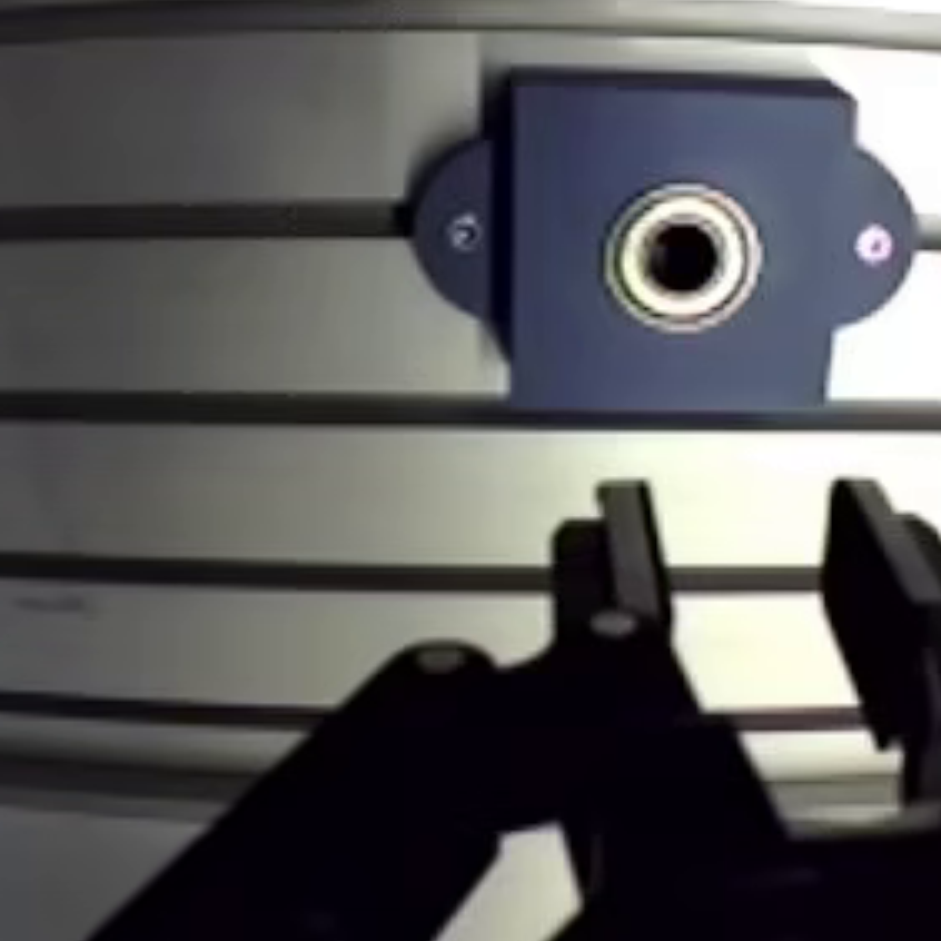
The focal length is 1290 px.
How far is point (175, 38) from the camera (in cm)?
28.1
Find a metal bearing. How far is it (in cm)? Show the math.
Location: (685, 251)
Edges: (641, 321), (726, 193)
Span in the image = sqrt((726 - 641)^2 + (321 - 193)^2) = 154 px
Actual span ≈ 3.4 cm
Depth = focal length * actual span / span in the image = 1290 * 3.4 / 154 = 28.5 cm
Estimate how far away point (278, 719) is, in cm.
36.8
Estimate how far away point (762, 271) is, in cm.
28.0
